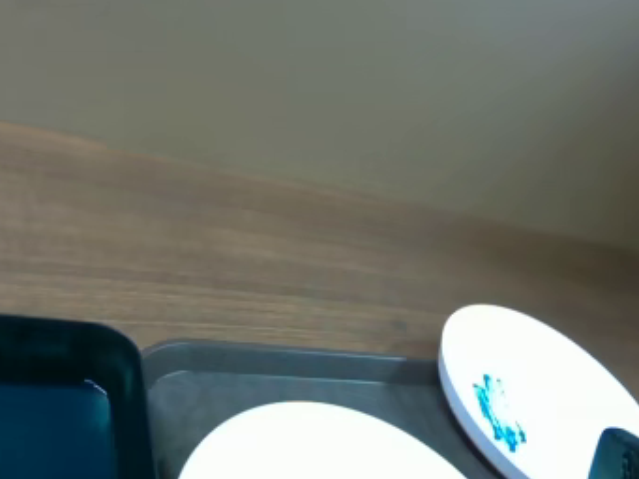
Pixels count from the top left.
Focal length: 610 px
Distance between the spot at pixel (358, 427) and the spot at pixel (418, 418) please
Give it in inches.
Approximately 3.1 in.
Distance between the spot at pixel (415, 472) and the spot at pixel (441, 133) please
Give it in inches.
Approximately 18.4 in.
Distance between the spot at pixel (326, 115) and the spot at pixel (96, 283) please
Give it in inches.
Approximately 13.5 in.
